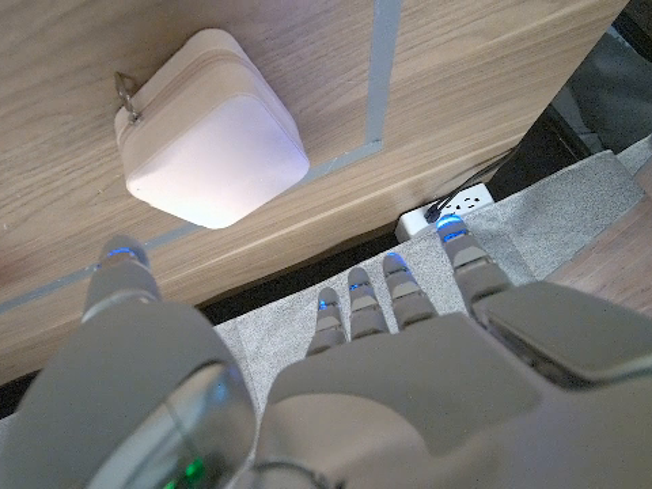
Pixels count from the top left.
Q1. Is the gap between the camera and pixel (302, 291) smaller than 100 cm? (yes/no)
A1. yes

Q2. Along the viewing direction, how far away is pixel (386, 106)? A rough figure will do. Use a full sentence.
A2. The estimated depth of pixel (386, 106) from the camera is 28 cm.

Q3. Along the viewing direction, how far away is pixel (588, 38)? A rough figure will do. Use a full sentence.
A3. Pixel (588, 38) lies at roughly 31 cm from the camera.

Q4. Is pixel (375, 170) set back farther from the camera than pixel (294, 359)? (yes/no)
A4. no

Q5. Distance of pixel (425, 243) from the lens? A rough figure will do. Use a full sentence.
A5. The range from the camera to pixel (425, 243) is 50 cm.

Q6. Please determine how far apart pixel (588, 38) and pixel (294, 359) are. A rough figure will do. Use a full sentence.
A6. The real-world distance between pixel (588, 38) and pixel (294, 359) is approximately 46 cm.

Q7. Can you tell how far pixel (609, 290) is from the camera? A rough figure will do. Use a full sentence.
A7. Measured from the camera, pixel (609, 290) is 46 cm away.

